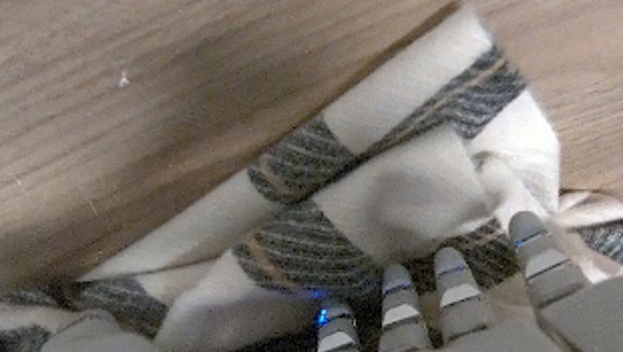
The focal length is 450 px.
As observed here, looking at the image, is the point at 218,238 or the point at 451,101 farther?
the point at 218,238

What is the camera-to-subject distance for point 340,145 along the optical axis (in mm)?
167

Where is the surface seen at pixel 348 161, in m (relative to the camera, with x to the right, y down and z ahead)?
(0.014, -0.004, 0.168)

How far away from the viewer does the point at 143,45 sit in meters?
0.16

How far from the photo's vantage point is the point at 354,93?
0.17 metres

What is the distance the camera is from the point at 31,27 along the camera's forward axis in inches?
5.99

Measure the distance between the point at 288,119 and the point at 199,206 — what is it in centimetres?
5.2

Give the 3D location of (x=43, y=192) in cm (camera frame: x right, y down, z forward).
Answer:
(-11.0, 0.8, 19.4)

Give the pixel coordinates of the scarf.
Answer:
(372,182)

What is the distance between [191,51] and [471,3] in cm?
9.5

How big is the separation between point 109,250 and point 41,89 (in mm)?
71

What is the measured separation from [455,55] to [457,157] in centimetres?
3.5

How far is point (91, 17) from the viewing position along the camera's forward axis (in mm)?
152

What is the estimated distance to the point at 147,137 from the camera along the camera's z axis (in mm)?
182

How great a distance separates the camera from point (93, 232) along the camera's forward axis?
0.21 metres

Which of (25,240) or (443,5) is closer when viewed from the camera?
(443,5)

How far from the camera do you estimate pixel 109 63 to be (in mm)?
161
